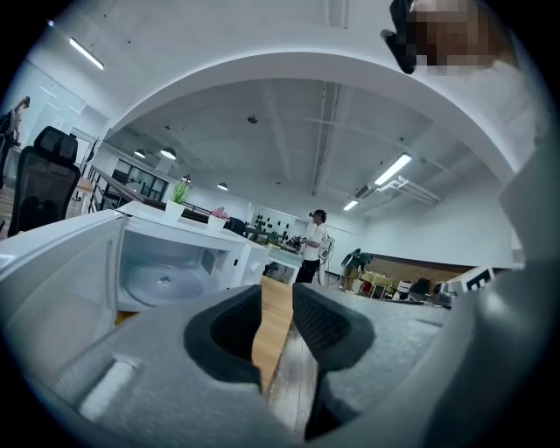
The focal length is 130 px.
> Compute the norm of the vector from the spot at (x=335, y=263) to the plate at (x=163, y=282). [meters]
5.40
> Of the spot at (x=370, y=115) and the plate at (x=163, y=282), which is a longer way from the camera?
spot at (x=370, y=115)
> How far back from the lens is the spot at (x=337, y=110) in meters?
1.79
